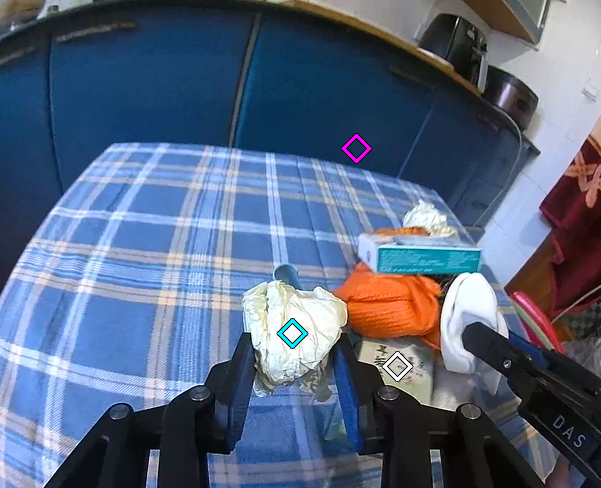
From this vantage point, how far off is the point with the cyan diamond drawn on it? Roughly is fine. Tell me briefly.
Roughly 102 millimetres from the viewpoint.
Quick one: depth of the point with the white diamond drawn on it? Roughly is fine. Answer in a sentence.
The depth is 150 millimetres.
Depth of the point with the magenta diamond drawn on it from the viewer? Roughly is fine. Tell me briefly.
About 632 millimetres from the camera.
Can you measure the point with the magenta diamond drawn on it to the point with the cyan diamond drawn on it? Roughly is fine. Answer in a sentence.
The distance is about 609 millimetres.
